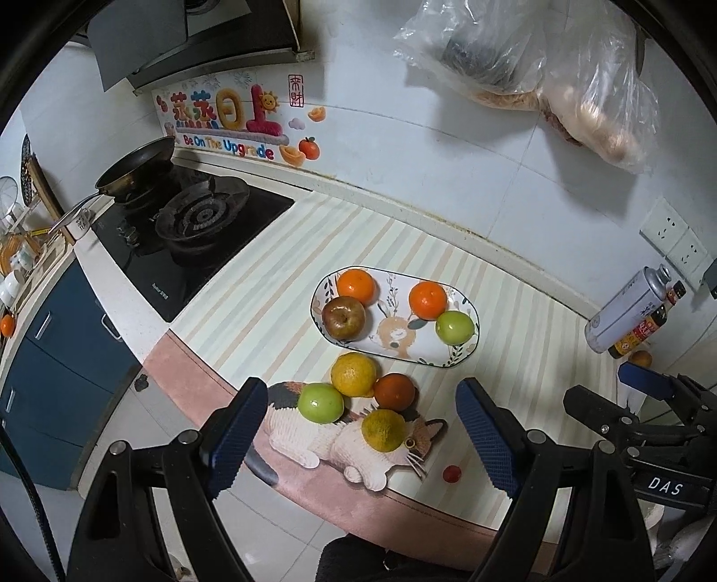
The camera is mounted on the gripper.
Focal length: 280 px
whats closer to the camera the spot at pixel column 495, row 458 or the spot at pixel column 440, row 118
the spot at pixel column 495, row 458
Is it the spot at pixel column 404, row 112 or the spot at pixel column 456, row 194 that's farther from the camera?
the spot at pixel column 456, row 194
From where this photo was taken, how far away is the spot at pixel column 466, row 203?
approx. 19.0 inches
From the camera's point of view, how much farther is the spot at pixel column 455, row 264 than the spot at pixel column 257, row 350?
approx. 4.7 inches
Estimate the distance that separates the spot at pixel column 440, row 118 and the spot at pixel column 455, row 264.
approx. 11.3 inches
